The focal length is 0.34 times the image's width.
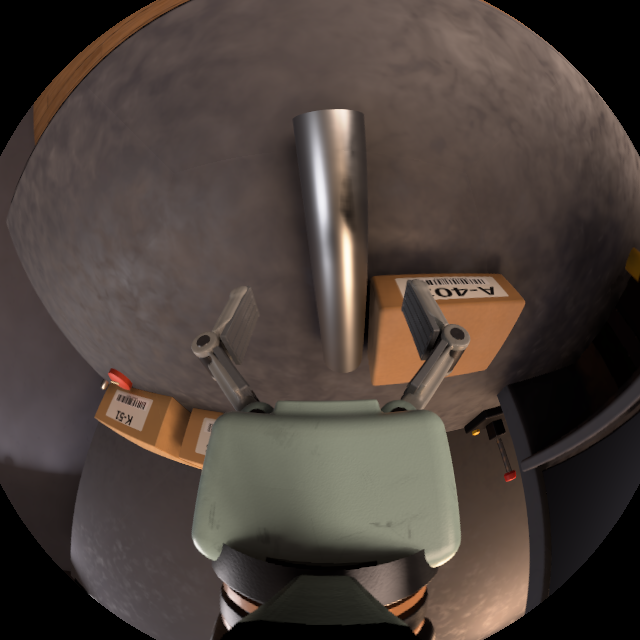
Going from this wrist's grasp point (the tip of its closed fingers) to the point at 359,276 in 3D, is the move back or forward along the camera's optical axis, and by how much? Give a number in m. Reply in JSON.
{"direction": "forward", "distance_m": 0.039}

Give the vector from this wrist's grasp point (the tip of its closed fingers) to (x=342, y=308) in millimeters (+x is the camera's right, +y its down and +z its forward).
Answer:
(14, 5, 56)

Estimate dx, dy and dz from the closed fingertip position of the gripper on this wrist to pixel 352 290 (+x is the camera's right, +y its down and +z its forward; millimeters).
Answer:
(22, -10, 44)

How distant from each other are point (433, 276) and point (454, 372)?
0.136 metres

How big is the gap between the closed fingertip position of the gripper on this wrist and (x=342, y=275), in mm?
40

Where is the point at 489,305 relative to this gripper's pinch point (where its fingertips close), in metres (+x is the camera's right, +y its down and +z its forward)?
(0.162, 0.001, 0.033)

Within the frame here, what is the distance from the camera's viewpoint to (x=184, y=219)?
17.8cm

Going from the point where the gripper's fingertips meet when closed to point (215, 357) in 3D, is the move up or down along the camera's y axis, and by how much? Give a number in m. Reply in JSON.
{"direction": "down", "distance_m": 0.032}

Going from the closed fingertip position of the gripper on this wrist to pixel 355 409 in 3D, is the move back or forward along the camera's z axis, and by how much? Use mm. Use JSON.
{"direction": "back", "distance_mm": 76}

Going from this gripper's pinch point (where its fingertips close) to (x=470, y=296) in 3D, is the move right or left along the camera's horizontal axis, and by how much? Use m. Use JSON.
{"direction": "right", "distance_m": 0.143}

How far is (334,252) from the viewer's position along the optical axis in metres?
0.155

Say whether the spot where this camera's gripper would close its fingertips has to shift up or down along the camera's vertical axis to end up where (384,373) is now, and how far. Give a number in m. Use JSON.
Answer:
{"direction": "down", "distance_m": 0.078}

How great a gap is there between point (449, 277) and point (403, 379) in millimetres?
136

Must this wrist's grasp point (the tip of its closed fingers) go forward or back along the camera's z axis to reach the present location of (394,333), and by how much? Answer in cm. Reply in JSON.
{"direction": "forward", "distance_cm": 6.1}

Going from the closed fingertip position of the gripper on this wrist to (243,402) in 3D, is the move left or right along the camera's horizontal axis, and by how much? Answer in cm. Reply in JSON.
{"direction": "left", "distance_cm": 3.7}

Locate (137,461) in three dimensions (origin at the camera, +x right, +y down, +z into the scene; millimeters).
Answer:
(-1001, 776, 699)

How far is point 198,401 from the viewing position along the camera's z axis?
0.482 m

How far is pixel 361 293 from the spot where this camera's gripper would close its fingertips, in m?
0.062

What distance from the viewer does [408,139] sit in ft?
0.414

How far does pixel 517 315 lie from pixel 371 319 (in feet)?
0.586
